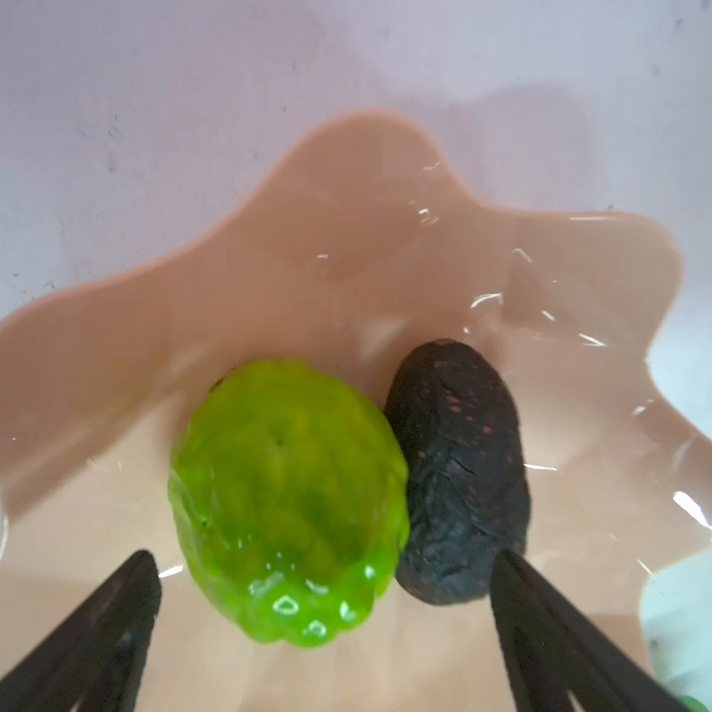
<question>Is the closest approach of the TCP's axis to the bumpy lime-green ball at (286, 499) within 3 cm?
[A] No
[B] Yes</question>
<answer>[B] Yes</answer>
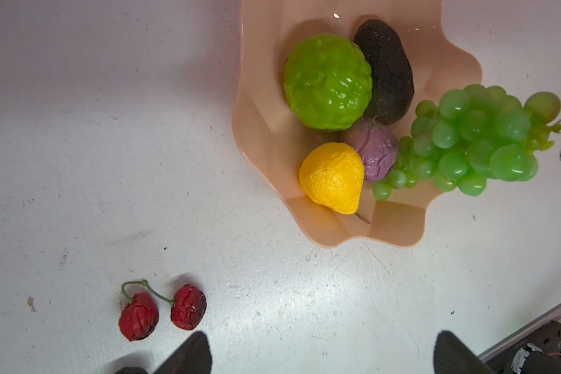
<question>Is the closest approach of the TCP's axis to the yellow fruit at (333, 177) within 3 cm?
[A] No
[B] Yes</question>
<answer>[B] Yes</answer>
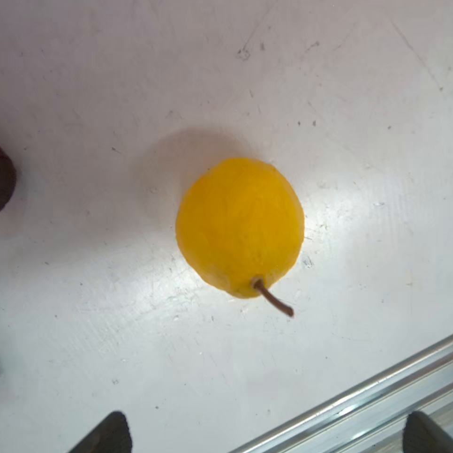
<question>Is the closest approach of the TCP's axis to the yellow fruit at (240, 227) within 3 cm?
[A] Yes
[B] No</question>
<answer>[B] No</answer>
